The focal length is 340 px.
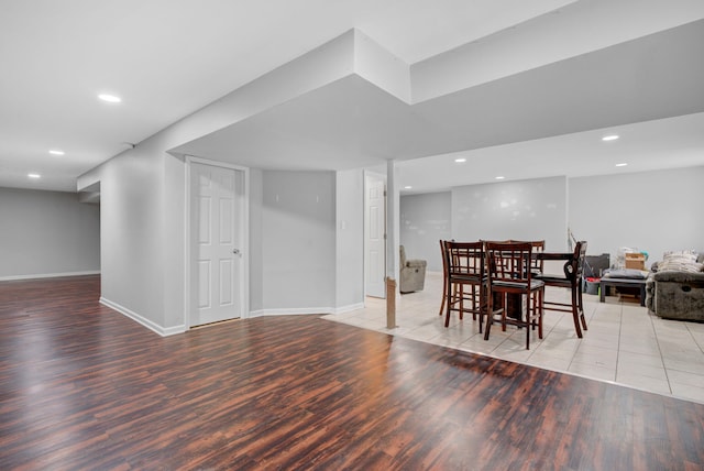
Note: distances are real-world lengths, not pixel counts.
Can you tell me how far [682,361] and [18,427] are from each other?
498cm

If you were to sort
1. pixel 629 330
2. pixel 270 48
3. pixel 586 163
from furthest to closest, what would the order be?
pixel 586 163
pixel 629 330
pixel 270 48

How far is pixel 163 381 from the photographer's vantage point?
2633 millimetres

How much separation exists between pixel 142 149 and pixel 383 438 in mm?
4331

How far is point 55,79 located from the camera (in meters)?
2.60

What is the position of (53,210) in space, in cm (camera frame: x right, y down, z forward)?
(-789, -65, 885)

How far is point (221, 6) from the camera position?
69.9 inches

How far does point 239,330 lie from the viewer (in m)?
3.98

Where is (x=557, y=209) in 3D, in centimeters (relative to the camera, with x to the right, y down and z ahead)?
(448, -56, 731)

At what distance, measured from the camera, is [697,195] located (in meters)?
6.59

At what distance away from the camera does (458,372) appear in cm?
276

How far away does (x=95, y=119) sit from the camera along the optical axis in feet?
11.3

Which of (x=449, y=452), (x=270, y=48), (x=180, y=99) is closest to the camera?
(x=449, y=452)

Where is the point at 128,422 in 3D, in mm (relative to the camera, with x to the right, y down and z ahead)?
(-1375, 1146, 2059)

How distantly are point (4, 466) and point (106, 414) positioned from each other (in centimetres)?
50

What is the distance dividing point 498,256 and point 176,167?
153 inches

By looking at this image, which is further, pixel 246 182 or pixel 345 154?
pixel 246 182

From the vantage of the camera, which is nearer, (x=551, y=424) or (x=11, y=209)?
(x=551, y=424)

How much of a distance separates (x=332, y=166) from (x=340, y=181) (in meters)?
0.40

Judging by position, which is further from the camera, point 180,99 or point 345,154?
point 345,154

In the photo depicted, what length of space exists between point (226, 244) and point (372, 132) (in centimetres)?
254

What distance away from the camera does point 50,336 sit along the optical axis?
381 cm

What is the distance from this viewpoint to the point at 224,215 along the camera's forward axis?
4.42m
